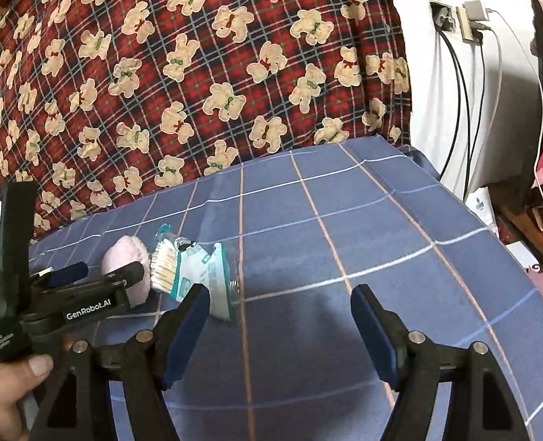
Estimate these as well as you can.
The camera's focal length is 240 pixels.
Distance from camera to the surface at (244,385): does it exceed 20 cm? nope
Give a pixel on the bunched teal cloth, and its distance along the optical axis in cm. I don't see any bunched teal cloth in this image.
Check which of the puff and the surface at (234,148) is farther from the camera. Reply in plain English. The surface at (234,148) is the farther one.
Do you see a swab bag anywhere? yep
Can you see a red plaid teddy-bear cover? yep
